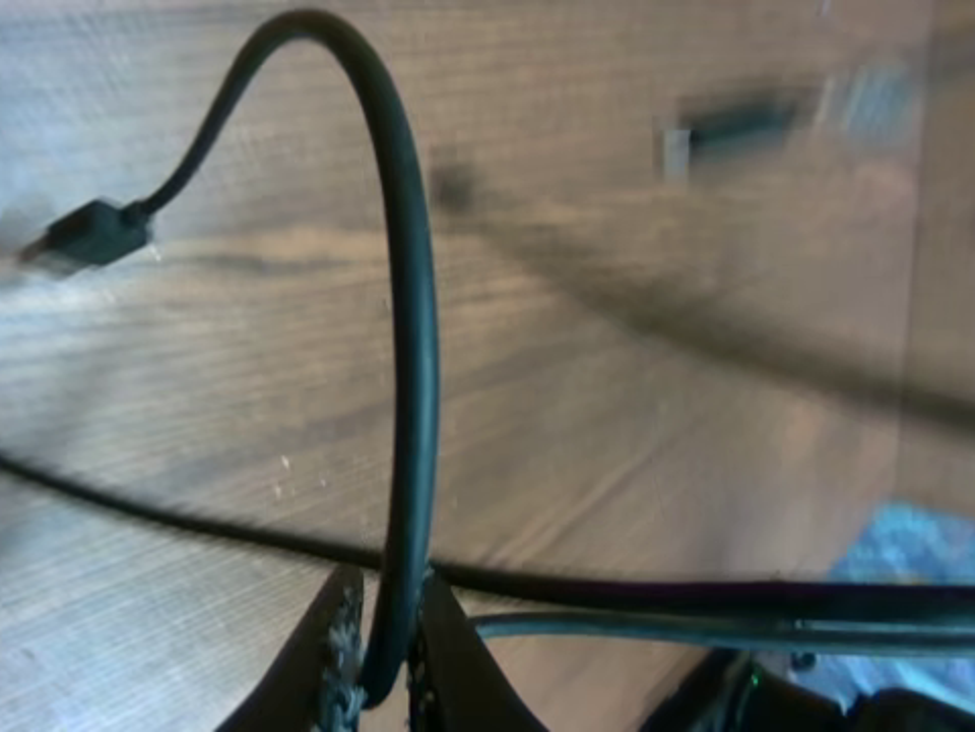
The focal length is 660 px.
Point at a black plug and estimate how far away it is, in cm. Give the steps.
Location: (100, 232)
Edge pixels: (33, 266), (142, 211)
Size in the image = √((142 − 33)² + (266 − 211)²) = 122 px
Physical size ≈ 3.5 cm
Distance = focal length × physical size / size in the image = 660 × 3.5 / 122 = 18.9 cm
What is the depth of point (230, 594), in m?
0.24
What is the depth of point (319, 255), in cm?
24.5
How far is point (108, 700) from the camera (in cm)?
21.2
